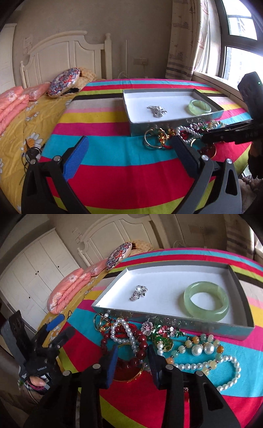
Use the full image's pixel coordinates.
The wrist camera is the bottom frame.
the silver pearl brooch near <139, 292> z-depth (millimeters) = 207
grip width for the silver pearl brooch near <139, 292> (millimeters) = 23
